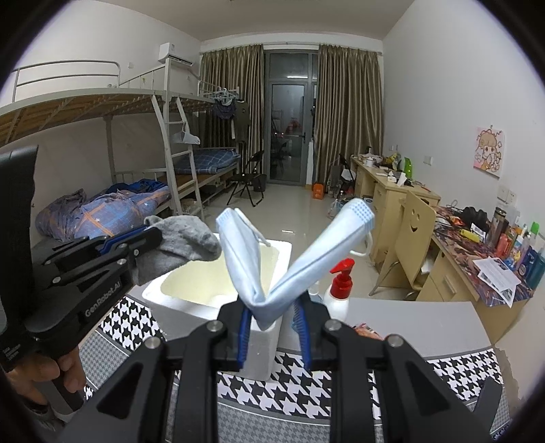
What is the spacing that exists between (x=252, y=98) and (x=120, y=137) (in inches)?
89.47

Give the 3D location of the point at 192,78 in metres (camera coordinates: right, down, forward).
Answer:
(-1.477, -2.828, 2.867)

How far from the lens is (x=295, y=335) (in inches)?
13.99

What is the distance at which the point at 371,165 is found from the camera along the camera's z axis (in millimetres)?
2265

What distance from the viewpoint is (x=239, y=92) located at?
9.975 feet

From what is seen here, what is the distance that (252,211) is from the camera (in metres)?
2.74

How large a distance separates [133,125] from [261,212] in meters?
2.12

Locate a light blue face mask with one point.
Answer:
(300, 258)

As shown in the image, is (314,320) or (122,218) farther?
(122,218)

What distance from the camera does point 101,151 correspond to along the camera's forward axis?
162.9cm

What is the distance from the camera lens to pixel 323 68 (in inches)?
103.18

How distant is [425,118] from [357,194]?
1.33 metres

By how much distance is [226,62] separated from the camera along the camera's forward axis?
282.4cm

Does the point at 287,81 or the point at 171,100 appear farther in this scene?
the point at 287,81

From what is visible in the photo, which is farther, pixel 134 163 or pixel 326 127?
pixel 326 127

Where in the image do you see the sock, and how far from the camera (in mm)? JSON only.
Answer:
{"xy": [183, 245], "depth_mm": 184}

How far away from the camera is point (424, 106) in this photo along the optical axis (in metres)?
1.45

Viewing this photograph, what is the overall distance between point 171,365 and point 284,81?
4.04m

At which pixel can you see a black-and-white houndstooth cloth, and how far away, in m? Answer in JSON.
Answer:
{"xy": [279, 385], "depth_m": 0.265}

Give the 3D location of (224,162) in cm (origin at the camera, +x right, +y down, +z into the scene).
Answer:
(-74.3, -108.3, 306.5)
